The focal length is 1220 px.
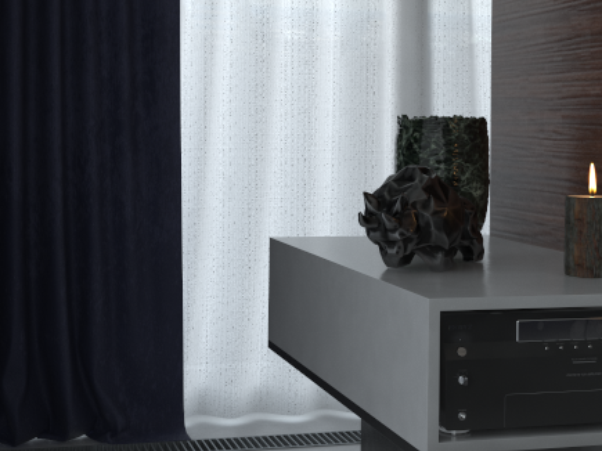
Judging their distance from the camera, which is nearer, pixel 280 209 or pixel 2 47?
pixel 2 47

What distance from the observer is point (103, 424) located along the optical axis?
285 centimetres

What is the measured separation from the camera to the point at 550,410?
1536 mm

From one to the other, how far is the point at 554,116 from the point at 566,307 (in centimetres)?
57

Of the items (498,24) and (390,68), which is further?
(390,68)

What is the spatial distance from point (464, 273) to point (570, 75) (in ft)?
1.54

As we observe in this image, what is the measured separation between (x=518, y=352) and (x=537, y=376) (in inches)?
1.6

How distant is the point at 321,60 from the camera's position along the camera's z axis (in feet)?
9.77

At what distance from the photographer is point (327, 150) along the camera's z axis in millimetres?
3030

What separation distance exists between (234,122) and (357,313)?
128 centimetres

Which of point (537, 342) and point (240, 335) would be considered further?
point (240, 335)

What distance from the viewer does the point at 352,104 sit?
300 cm

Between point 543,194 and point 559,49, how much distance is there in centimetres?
26

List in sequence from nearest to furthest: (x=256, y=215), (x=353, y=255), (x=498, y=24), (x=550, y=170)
(x=353, y=255) < (x=550, y=170) < (x=498, y=24) < (x=256, y=215)

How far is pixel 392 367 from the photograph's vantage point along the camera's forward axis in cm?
161

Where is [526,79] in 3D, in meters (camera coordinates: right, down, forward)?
(0.41, -0.26, 2.18)

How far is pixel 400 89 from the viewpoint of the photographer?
3.06 meters

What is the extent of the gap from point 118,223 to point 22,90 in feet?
1.21

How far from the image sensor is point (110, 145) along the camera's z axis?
279 centimetres

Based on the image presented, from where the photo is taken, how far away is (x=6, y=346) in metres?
2.73

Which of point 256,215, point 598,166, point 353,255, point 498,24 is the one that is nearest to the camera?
point 598,166

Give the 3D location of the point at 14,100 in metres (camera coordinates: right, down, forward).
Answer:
(-0.62, -0.27, 2.66)

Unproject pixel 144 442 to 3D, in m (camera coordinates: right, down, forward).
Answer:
(-0.35, 0.47, 2.78)
